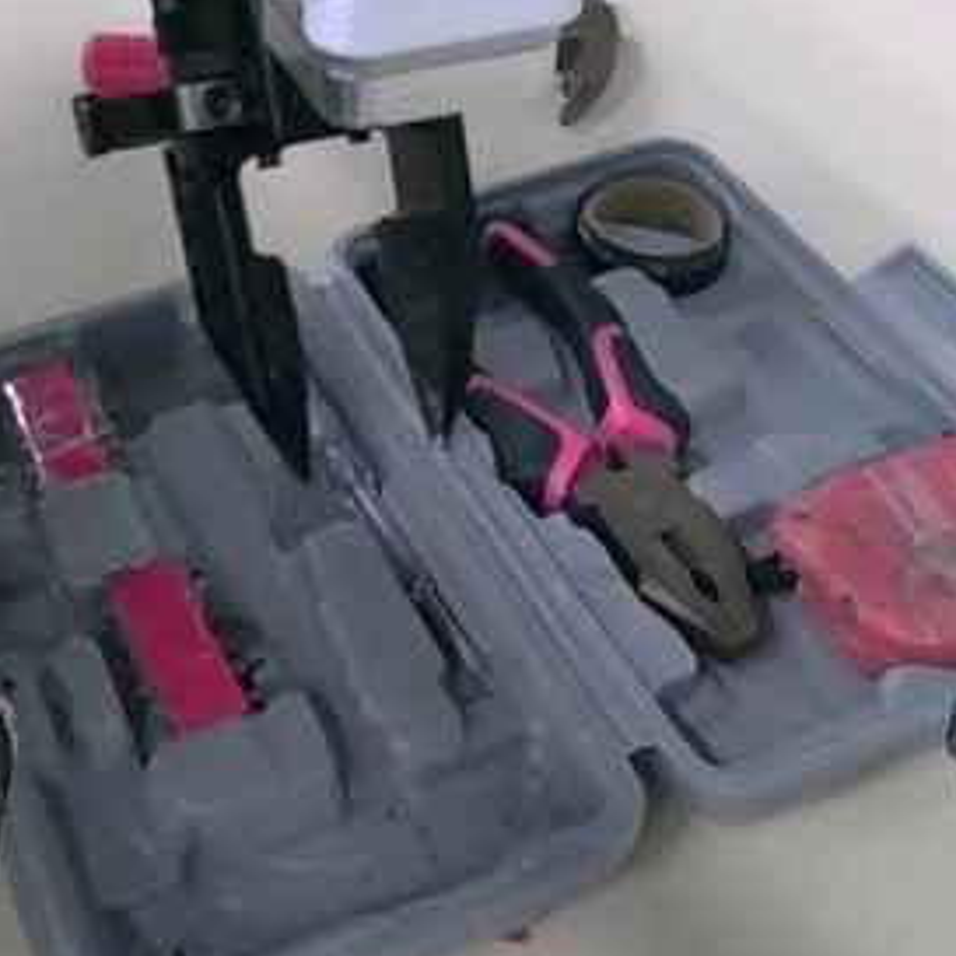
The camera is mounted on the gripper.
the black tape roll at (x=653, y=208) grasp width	42 mm
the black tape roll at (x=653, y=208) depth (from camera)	378 mm
